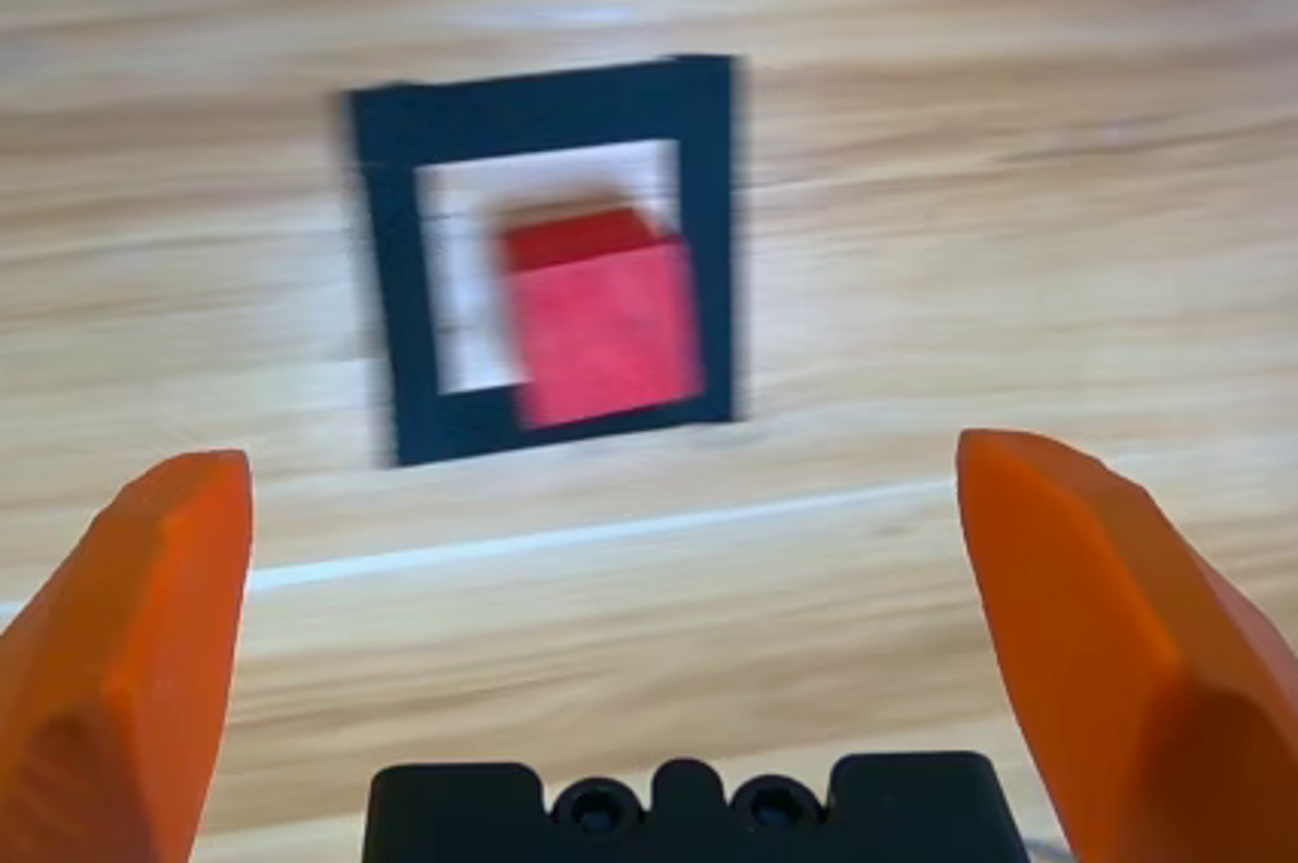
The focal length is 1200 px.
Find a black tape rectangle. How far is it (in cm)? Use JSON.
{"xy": [393, 275], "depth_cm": 31.4}
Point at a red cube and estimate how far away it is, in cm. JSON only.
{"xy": [600, 320], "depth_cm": 29.0}
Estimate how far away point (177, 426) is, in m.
0.322
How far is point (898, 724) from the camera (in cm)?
39.4
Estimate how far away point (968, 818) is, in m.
0.074
